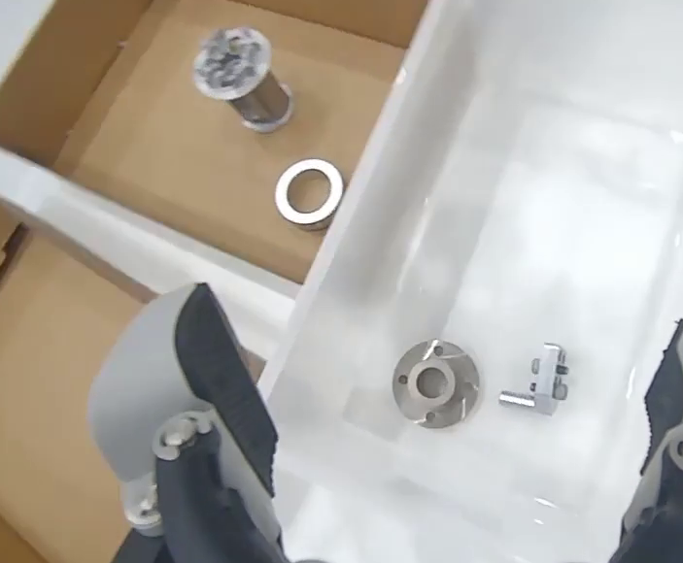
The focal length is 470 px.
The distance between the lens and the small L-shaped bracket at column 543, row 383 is 26 cm.
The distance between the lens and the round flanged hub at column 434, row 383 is 29 cm.
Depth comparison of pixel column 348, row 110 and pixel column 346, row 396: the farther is pixel column 348, row 110.
